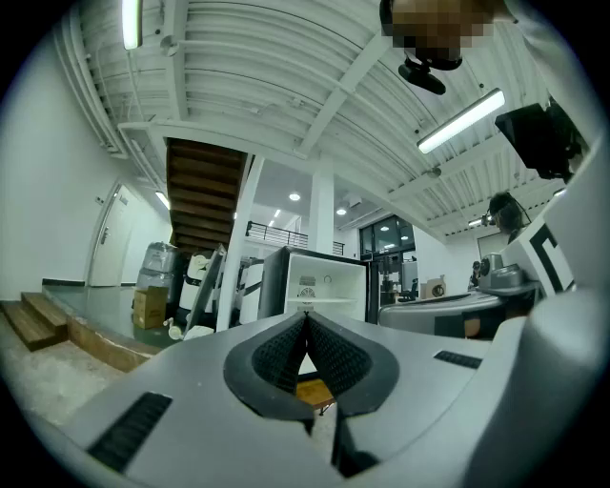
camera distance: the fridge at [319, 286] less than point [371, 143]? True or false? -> true
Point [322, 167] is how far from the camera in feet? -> 7.1 feet
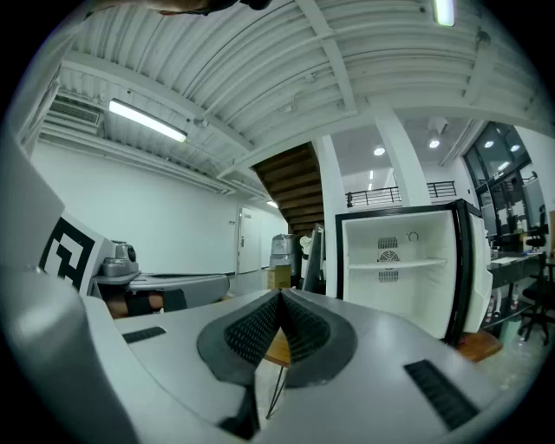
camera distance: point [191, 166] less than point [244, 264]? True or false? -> true
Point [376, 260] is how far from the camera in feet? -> 1.8 feet
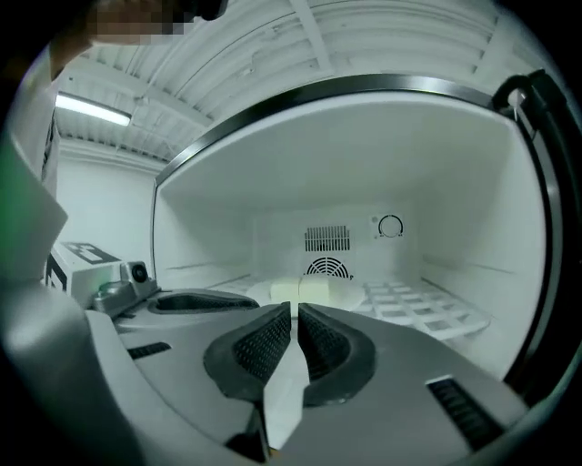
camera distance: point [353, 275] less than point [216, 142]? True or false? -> false
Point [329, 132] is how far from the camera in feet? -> 0.3 feet
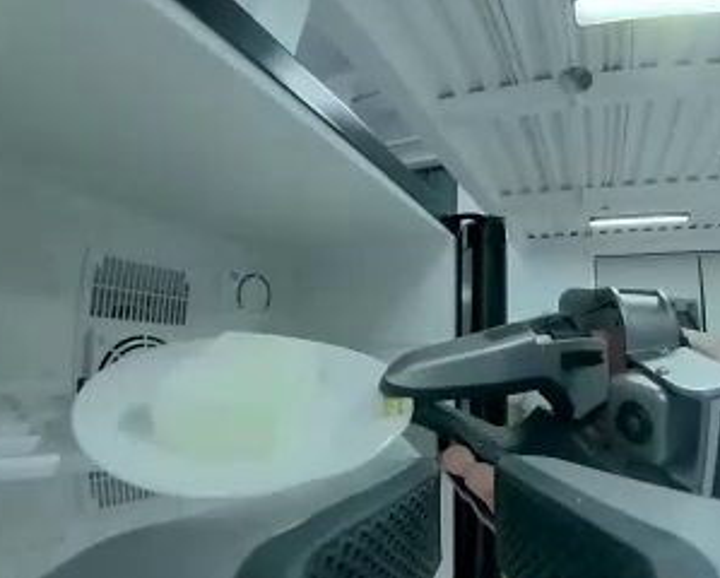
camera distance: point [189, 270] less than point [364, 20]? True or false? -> true
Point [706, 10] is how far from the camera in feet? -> 3.4 feet
